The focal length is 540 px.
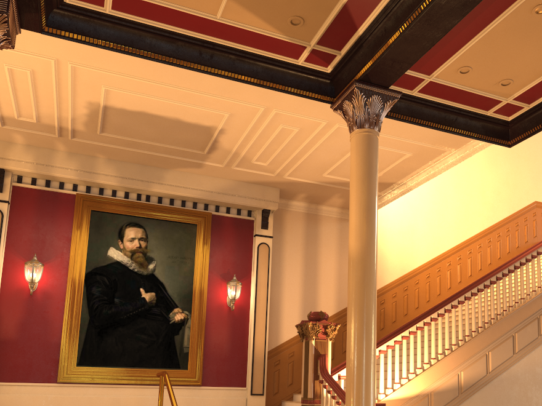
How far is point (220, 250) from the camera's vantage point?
10.9 m

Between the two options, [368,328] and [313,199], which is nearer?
[368,328]

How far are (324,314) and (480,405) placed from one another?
10.1 feet

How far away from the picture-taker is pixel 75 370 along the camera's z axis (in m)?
9.23

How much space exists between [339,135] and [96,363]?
5.76 metres

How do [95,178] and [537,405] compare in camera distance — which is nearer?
[537,405]

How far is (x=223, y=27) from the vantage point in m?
6.50

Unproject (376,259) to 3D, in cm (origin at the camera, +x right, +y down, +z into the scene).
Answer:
(127, 66, 636)

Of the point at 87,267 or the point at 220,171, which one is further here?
the point at 220,171

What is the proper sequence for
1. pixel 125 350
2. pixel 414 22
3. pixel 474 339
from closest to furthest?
pixel 414 22
pixel 474 339
pixel 125 350

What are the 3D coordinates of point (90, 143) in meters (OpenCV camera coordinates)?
(-3.11, -0.97, 9.71)

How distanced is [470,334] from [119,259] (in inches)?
252

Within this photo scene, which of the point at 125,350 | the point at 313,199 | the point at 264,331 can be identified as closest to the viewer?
the point at 125,350

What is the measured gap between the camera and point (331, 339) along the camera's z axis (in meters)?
7.13

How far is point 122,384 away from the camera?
944 centimetres

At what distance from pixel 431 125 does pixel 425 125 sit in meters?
0.09

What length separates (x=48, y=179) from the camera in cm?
1019

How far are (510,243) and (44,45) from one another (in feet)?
38.2

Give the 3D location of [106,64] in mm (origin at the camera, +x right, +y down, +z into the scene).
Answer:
(-2145, -1733, 7501)

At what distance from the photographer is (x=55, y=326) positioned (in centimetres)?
940

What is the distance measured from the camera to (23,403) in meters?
8.82

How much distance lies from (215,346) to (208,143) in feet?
12.5

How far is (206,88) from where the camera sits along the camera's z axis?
7.91m
